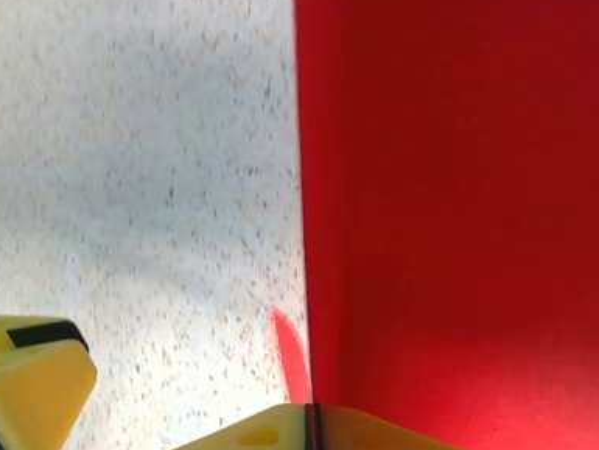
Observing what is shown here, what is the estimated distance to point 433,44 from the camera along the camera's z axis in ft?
0.76

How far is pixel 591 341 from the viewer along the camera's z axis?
0.637ft

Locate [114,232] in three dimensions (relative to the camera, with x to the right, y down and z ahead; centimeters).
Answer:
(-11.4, 0.5, 37.6)

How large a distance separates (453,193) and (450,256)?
23 mm

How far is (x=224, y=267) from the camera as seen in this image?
0.31 m

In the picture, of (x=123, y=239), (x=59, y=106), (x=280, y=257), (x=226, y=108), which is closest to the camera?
(x=280, y=257)

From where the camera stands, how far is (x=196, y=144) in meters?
0.33

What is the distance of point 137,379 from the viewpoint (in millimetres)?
357

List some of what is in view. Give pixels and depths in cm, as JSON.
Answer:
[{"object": "red paper sheet", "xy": [553, 173], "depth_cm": 20.3}]

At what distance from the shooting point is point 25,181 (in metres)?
0.45

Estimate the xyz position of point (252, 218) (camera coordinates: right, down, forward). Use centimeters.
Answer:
(-2.3, -0.3, 30.0)

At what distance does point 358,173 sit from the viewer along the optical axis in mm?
247

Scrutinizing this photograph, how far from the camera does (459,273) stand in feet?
0.72

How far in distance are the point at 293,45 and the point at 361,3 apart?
0.149 ft

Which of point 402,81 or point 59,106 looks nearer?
point 402,81

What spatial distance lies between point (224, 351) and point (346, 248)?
10.0 centimetres

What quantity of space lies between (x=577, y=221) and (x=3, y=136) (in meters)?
0.43

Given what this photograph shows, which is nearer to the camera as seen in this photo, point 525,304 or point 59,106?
point 525,304
